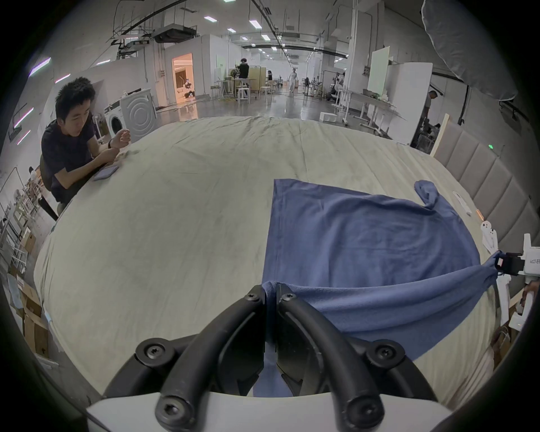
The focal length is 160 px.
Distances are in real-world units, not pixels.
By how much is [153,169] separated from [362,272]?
57.4cm

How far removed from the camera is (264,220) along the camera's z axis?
27.2cm

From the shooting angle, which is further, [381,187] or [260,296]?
[381,187]

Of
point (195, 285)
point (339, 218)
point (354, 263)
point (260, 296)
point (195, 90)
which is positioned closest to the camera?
point (260, 296)

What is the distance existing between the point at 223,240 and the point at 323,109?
15.858 ft

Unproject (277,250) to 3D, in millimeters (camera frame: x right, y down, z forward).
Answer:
(10, 50, 234)

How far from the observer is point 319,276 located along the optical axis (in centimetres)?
20.8

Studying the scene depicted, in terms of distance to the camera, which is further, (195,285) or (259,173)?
(259,173)

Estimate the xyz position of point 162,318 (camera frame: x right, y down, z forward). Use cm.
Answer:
(-14.3, 13.6, 15.4)

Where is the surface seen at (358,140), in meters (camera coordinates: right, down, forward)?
(0.413, -0.359, 0.623)

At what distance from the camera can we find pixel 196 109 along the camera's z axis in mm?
3611

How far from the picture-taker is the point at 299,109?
3.330 metres

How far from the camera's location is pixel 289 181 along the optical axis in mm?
347

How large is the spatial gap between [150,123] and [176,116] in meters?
2.228

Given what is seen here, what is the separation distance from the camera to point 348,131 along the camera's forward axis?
0.700 meters

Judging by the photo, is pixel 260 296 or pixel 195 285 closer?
pixel 260 296

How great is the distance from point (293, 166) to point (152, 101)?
2.586m

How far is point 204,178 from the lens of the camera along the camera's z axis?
350 mm

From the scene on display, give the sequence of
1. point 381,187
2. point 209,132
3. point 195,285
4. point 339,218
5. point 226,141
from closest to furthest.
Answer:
point 195,285 < point 339,218 < point 381,187 < point 226,141 < point 209,132

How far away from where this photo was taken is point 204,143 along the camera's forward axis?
499 millimetres

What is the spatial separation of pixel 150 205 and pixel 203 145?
30.1cm

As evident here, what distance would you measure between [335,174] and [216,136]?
45.2cm

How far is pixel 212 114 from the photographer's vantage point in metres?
3.053
